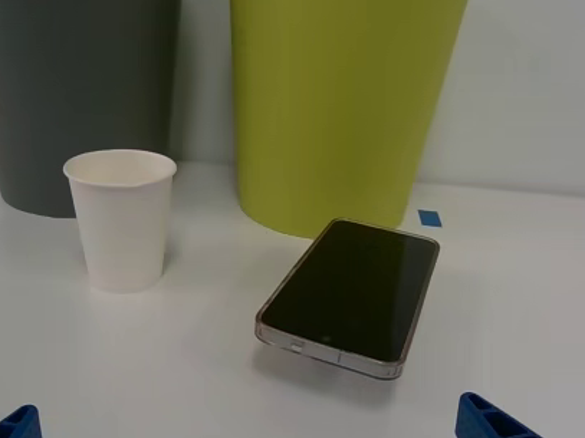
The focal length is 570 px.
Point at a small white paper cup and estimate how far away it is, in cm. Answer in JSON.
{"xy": [122, 211], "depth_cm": 35.0}
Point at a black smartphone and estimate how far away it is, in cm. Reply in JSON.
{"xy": [360, 297], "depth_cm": 32.5}
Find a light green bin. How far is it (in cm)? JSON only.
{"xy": [338, 71], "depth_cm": 40.6}
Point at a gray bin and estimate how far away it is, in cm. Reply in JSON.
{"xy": [56, 39], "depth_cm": 40.5}
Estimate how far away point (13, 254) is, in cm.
42.8
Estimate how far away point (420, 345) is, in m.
0.355
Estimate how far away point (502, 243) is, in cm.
49.6
